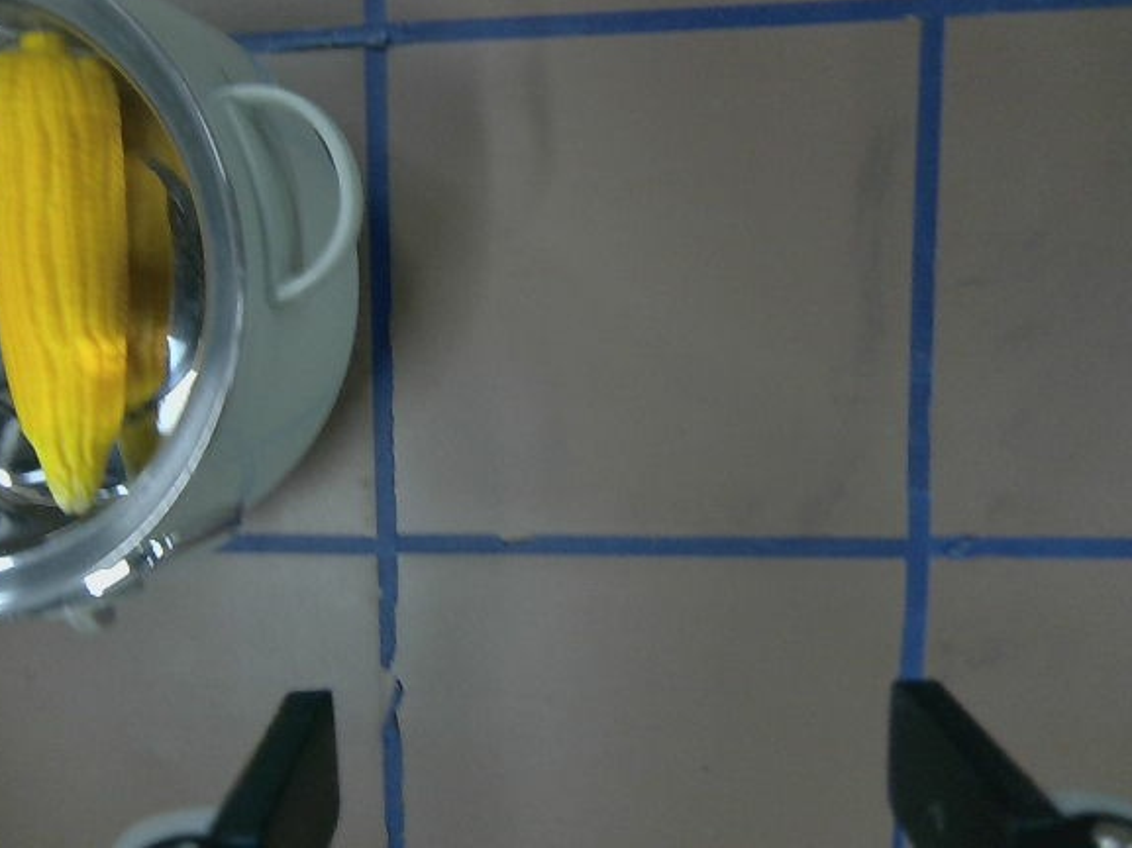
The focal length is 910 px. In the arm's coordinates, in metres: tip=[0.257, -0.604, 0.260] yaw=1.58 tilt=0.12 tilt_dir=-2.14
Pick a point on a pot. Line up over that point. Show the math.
Pot: at (279, 397)
Spot straight below the gripper: (627, 481)
Offset right in the image ≈ -0.125 m
Offset up in the image ≈ 0.047 m
Image right, in the arm's axes = (cos(yaw), sin(yaw)) = (cos(1.58), sin(1.58)) = (-0.009, 1.000)
Image up, in the arm's axes = (-sin(yaw), cos(yaw)) = (-1.000, -0.009)
Move = offset right × image right + offset up × image up = -0.125 × (-0.009, 1.000) + 0.047 × (-1.000, -0.009) = (-0.046, -0.125) m
Target = tip + move = (0.257, -0.604) + (-0.046, -0.125) = (0.211, -0.729) m
Length of the move = √((-0.046)² + (-0.125)²) = 0.133 m
Already lined up (within 0.02 m)? 0.133 ≥ 0.02, so no
